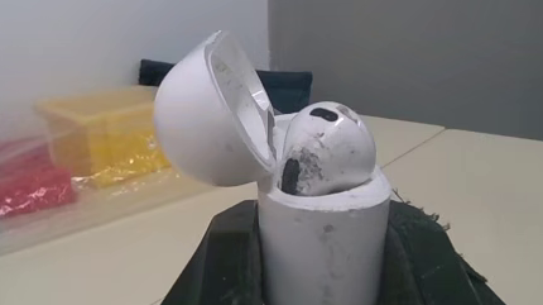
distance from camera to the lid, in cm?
6.8 cm
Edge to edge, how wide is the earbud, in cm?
1.4 cm
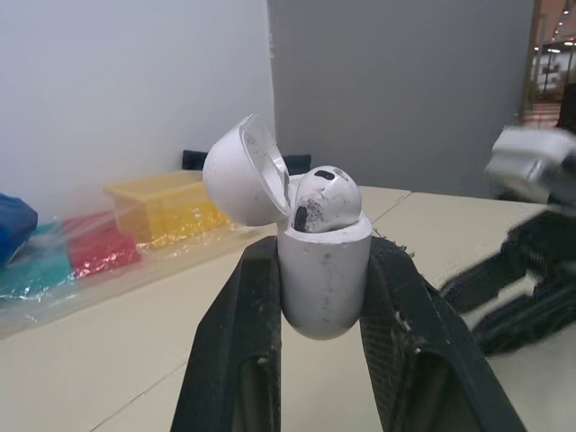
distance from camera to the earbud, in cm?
7.1 cm
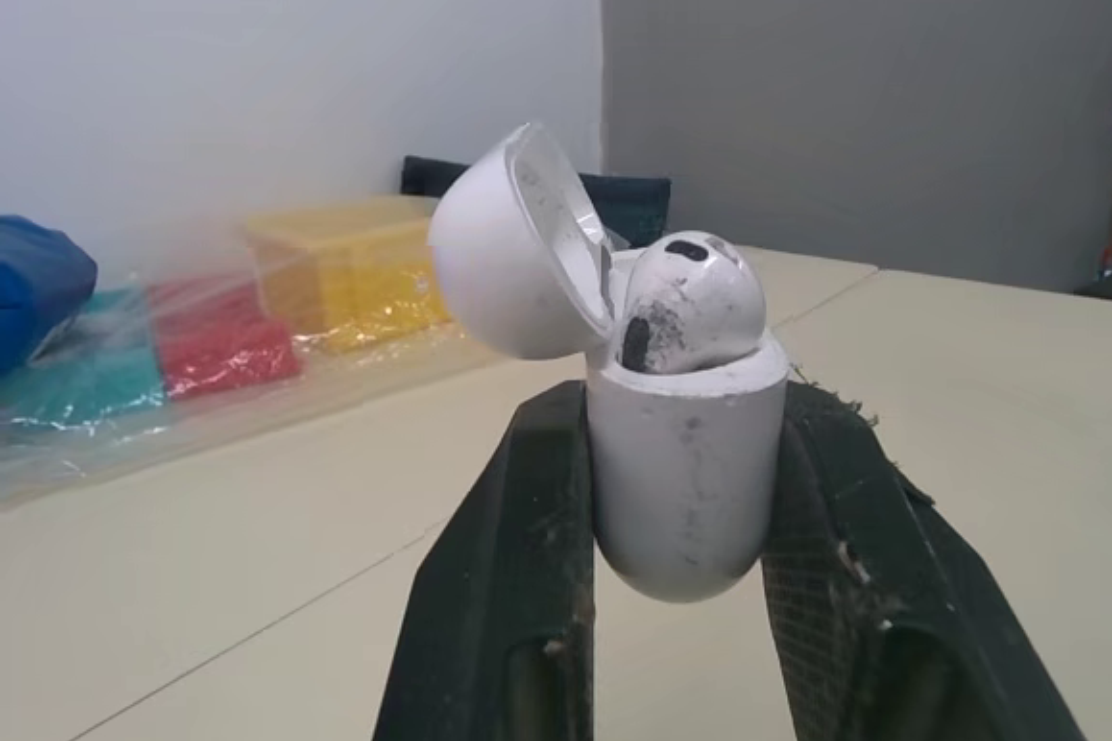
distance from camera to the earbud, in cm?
7.0 cm
